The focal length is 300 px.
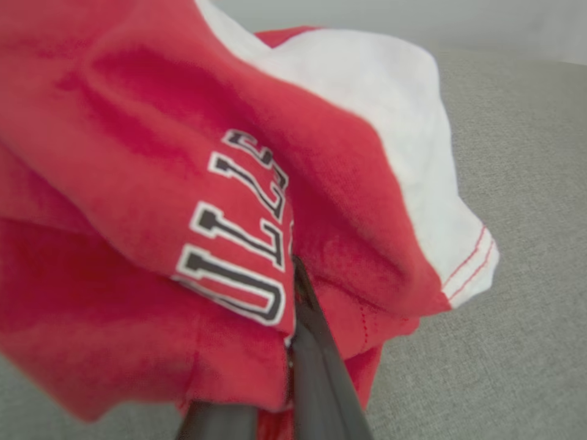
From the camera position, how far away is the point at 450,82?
0.218 m

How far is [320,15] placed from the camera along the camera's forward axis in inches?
16.41

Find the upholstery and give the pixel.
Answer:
(562, 214)

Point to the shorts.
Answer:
(104, 184)

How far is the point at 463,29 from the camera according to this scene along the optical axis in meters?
0.480

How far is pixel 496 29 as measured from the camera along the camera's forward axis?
19.19 inches
